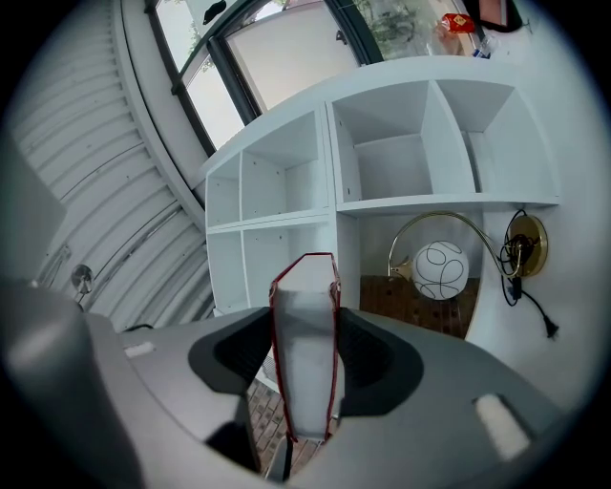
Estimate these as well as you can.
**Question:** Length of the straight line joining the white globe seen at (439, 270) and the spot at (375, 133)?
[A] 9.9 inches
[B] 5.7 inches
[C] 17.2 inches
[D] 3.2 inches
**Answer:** C

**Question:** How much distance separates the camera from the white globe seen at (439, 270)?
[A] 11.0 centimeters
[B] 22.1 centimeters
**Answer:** B

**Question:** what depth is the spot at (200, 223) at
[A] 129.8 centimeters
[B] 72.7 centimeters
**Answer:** A

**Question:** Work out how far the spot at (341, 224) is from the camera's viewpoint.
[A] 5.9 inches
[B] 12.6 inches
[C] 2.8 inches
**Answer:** B

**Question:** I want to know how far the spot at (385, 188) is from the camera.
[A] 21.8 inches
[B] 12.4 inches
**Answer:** A

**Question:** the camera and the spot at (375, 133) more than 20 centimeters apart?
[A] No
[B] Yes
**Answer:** B

